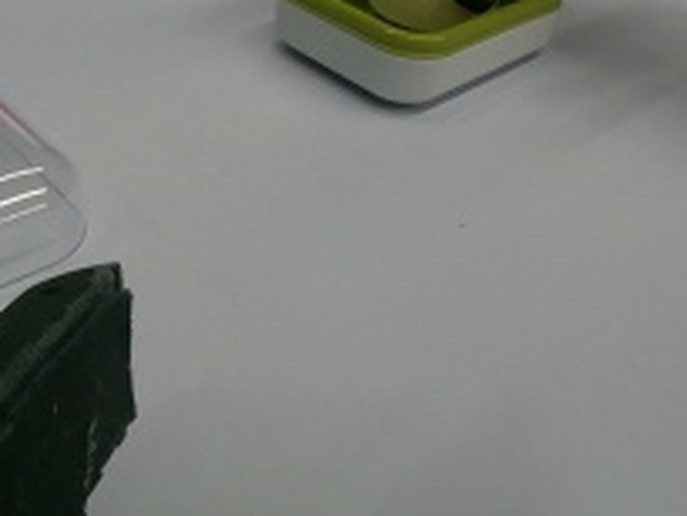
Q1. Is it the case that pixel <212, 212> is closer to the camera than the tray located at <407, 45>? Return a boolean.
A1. True

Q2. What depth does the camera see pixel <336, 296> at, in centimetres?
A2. I'd say 23.8cm.

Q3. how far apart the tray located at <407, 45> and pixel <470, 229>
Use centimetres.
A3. The distance is about 8.9cm.

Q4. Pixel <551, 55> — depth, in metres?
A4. The depth is 0.392m.

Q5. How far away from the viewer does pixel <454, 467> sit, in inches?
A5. The depth is 7.7in.

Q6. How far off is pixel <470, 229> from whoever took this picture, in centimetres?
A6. Depth: 27.2cm.

